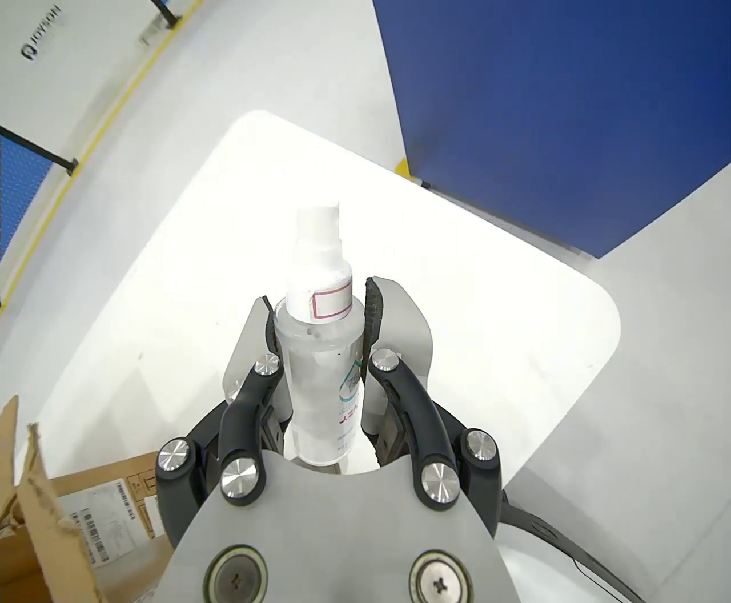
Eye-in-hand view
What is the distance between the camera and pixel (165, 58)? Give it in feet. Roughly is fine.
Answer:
6
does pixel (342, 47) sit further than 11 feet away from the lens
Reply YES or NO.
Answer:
NO
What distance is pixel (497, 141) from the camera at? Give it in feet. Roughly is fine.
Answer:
2
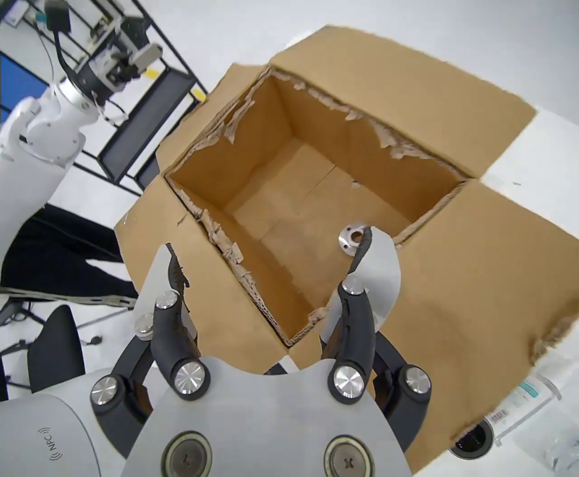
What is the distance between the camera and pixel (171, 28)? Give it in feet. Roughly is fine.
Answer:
7
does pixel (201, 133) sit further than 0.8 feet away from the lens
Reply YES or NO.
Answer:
YES
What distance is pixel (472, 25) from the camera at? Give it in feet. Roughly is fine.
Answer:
3
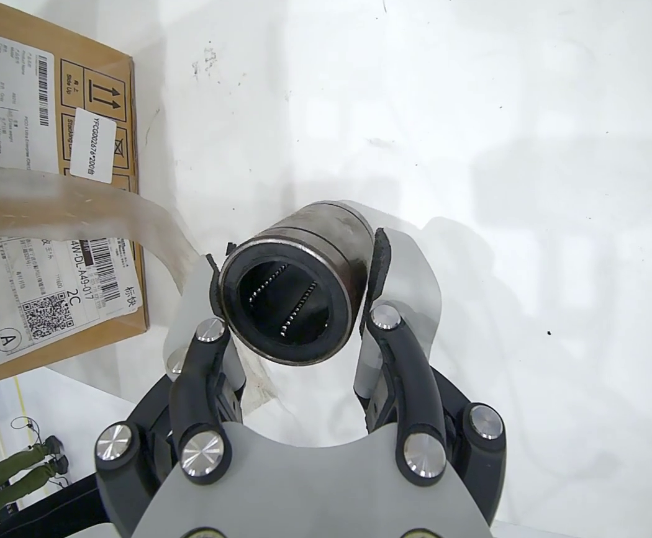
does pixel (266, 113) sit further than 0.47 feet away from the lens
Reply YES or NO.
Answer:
YES
